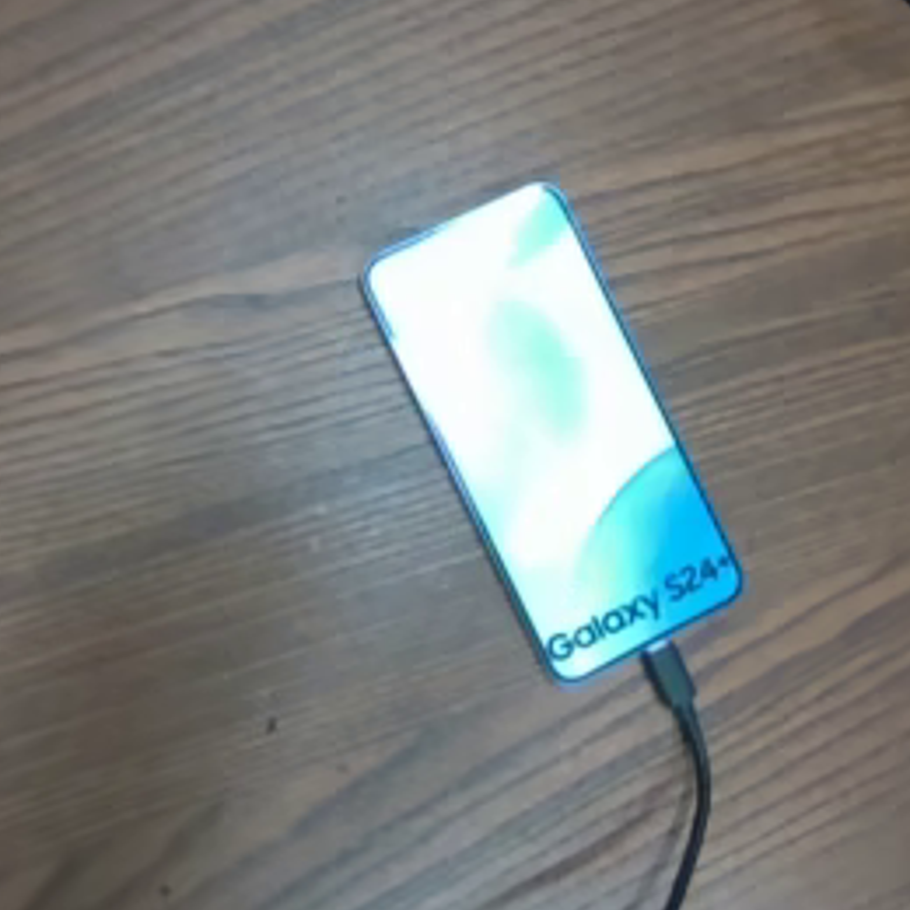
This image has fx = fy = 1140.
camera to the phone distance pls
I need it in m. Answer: Approx. 0.384 meters
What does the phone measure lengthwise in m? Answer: Approx. 0.158 meters
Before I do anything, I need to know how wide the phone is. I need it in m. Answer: Approx. 0.073 meters
